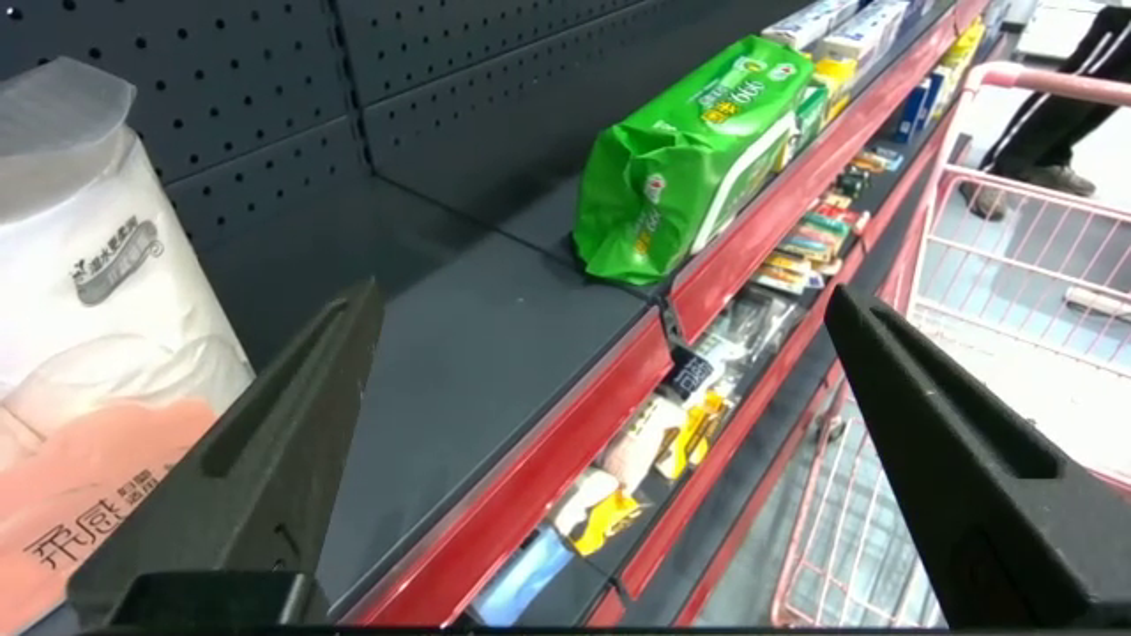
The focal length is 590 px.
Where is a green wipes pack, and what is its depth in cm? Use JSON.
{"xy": [681, 161], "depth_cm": 31.0}
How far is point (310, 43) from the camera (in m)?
0.443
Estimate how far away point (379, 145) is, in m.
0.518
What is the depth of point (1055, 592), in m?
0.070
